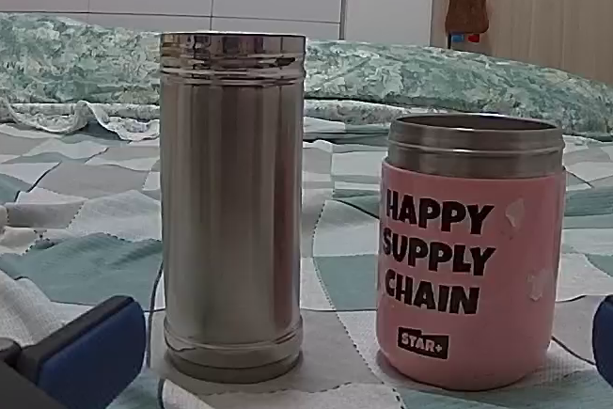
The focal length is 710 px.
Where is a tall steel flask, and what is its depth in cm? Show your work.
Pixel: (229, 205)
Edge pixels: (161, 207), (301, 208)
Span in the image = √((301 - 161)² + (208 - 207)²) = 140 px
Physical span ≈ 6.1 cm
Distance from the camera = focal length · physical span / span in the image = 710 · 6.1 / 140 = 30.9 cm
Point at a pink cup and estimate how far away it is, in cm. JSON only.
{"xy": [471, 252], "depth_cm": 27.7}
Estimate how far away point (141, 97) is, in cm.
112.1
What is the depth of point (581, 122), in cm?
123.2
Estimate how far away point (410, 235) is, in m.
0.288
